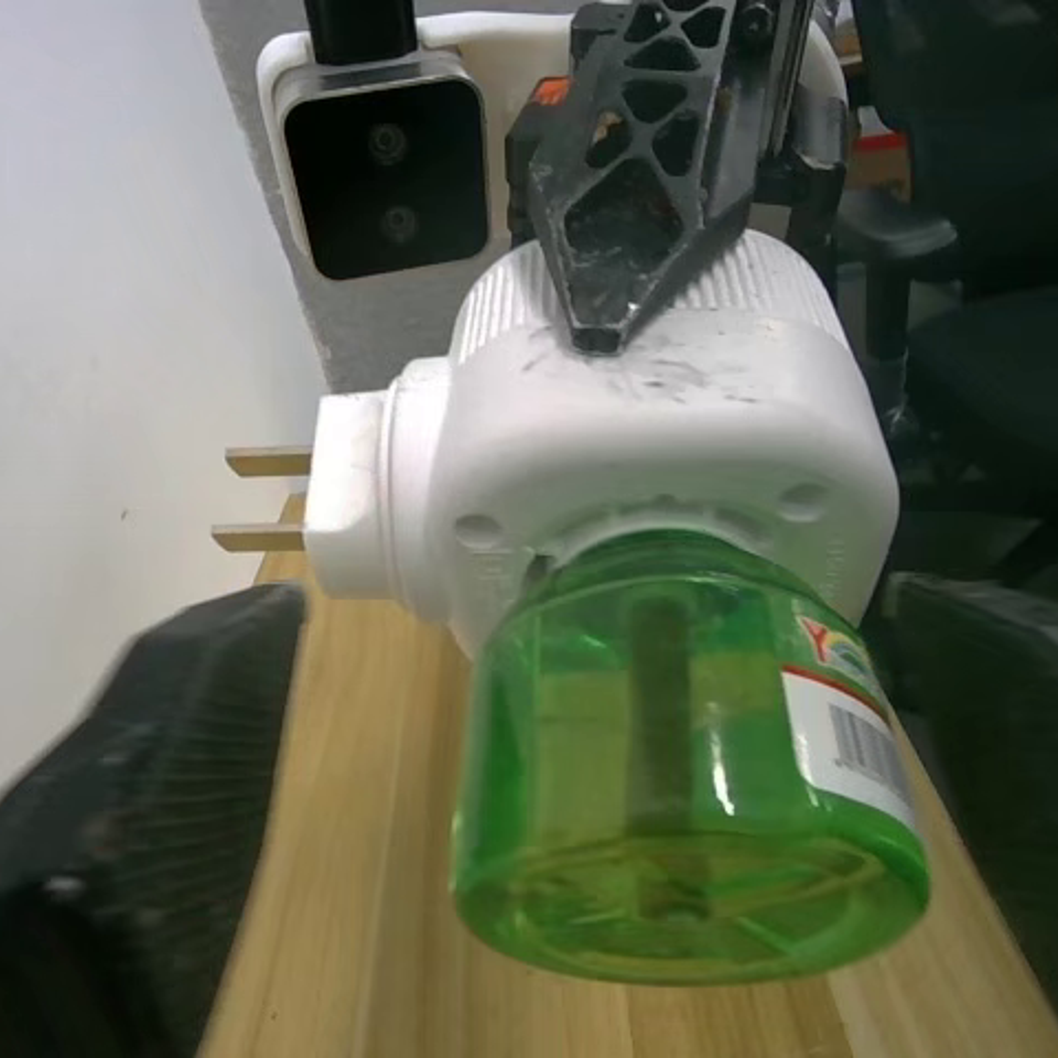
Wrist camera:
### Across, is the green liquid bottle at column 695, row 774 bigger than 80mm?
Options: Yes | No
No

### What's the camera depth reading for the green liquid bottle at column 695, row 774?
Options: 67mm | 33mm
67mm

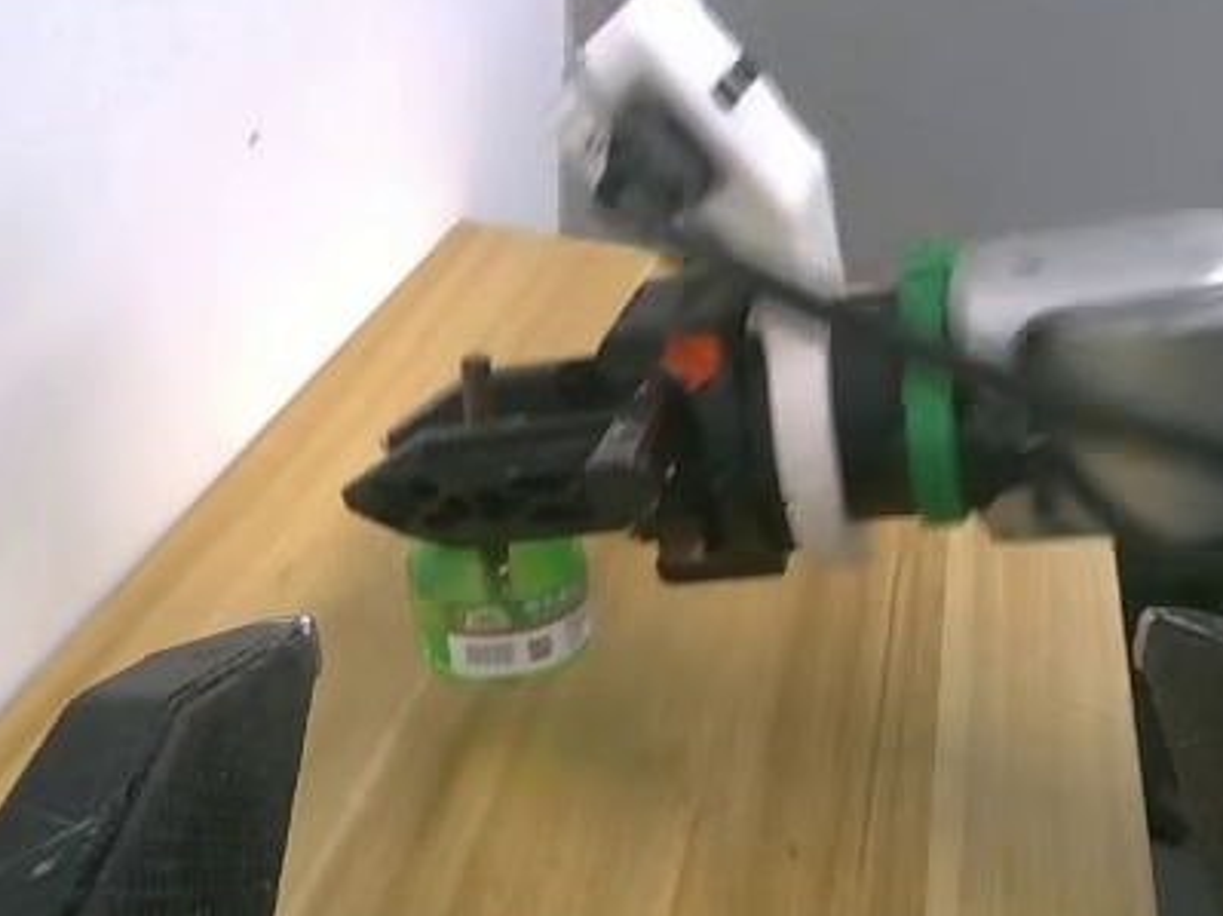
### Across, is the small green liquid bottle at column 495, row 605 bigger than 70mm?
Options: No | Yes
No

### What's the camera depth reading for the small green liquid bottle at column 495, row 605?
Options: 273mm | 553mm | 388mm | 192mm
273mm

